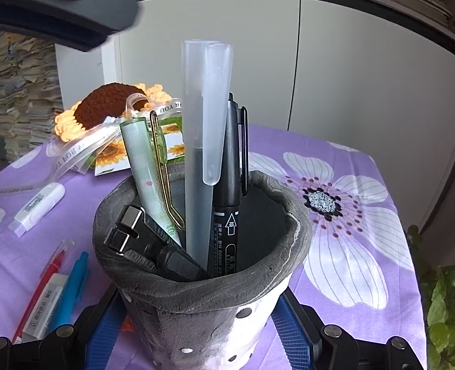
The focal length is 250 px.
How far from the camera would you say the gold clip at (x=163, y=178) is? 0.087 m
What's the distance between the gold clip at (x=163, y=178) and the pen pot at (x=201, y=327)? 0.052 m
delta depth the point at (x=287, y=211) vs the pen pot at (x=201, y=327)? 0.022 m
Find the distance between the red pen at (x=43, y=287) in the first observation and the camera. 0.131 m
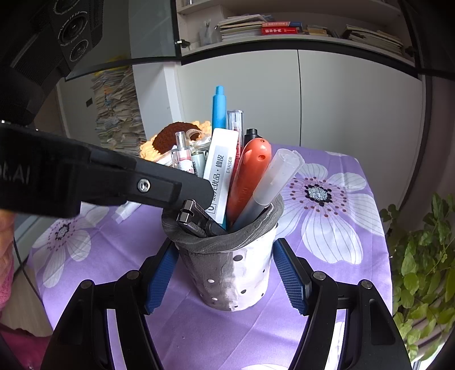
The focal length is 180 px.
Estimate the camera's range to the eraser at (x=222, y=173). 0.097 m
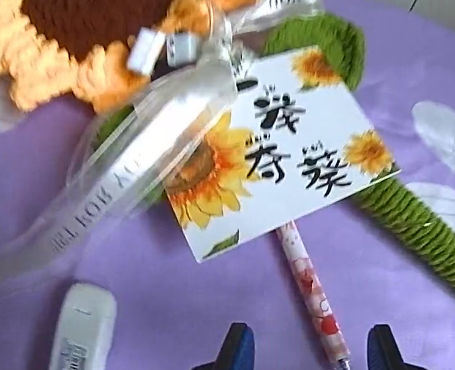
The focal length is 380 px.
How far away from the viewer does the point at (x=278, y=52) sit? 0.208 m
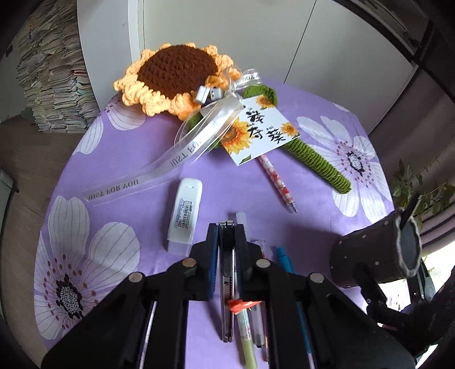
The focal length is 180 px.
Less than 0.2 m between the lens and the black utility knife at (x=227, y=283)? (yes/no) yes
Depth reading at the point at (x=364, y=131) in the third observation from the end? 0.457 m
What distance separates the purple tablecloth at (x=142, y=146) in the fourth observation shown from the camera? 0.207 m
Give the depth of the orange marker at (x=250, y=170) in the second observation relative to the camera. 0.077 m
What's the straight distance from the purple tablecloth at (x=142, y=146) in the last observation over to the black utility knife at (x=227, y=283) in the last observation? 0.192 m
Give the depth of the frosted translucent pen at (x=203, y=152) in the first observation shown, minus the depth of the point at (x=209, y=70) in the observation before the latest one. -0.087 m
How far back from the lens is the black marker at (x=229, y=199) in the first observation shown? 0.088 m
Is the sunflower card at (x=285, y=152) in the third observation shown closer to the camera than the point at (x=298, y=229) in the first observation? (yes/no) no
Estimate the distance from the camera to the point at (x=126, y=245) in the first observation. 0.060 m
